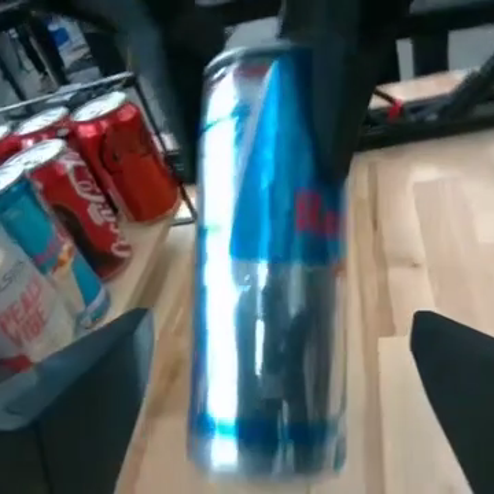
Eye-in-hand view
* **EE vertical move in image to aim at the silver blue-tab can seen at (268,397):** down
* **left or right from the fingertips to the blue canned beverage seen at (2,185):** left
* **the silver blue-tab can seen at (268,397) camera distance (cm):** 12.5
* **the blue canned beverage seen at (2,185) forward offset from the fingertips along the gripper's axis (cm):** 19.9
* **sideways offset of the silver blue-tab can seen at (268,397) from fingertips (cm):** left: 0.3
